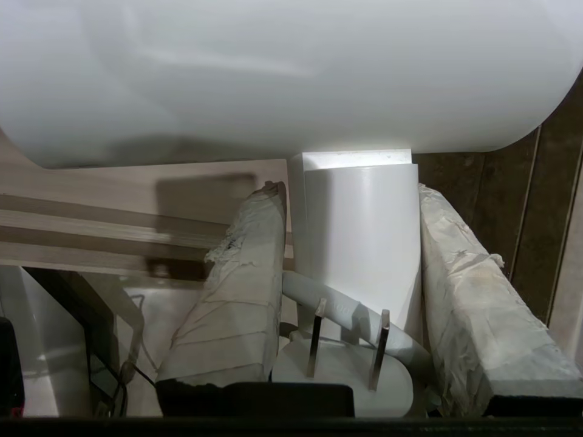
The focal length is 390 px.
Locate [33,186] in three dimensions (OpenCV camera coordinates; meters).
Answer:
(-0.344, -0.043, 0.546)

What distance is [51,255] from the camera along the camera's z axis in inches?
15.47

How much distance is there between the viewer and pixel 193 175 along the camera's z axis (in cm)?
60.0

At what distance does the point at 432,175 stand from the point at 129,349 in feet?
2.00

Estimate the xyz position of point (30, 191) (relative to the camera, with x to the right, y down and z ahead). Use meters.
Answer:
(-0.347, -0.036, 0.545)

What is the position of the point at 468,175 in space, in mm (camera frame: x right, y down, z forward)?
(266, -64, 573)

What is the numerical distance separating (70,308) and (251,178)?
13.42 inches

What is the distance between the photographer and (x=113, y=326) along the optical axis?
2.288 feet

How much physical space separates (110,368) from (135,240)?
0.34 meters

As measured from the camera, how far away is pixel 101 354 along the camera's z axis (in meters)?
0.68

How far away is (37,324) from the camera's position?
58.2 cm

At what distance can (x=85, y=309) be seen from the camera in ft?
2.14

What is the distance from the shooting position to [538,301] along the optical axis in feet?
1.43

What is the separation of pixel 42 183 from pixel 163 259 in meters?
0.23

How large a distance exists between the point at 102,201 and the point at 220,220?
166 mm

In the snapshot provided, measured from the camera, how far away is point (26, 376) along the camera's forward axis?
581 mm

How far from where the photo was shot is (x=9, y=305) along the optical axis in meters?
0.57
